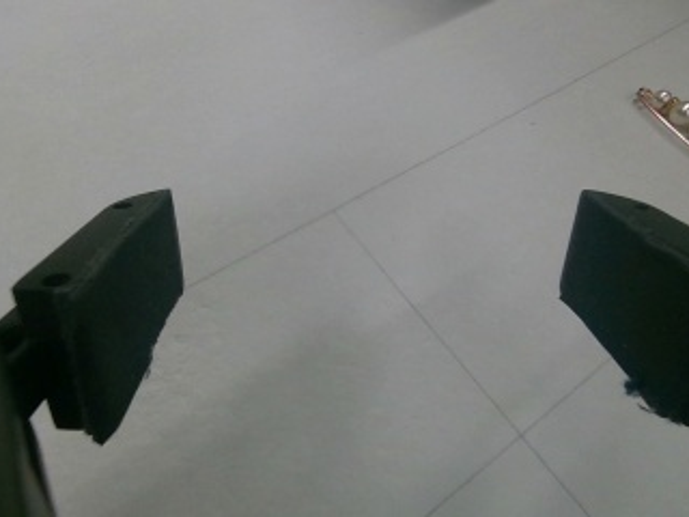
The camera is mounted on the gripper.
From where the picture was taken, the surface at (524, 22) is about 23 cm away.
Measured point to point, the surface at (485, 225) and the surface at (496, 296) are 3 cm apart.
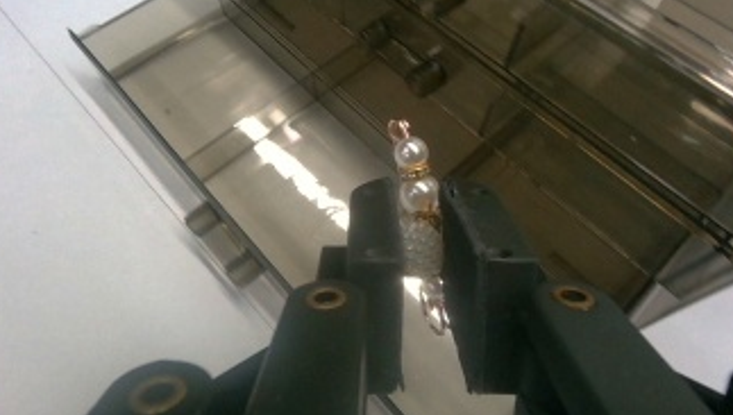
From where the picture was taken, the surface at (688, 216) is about 13 cm away.
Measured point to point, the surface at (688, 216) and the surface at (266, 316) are 14 cm apart.
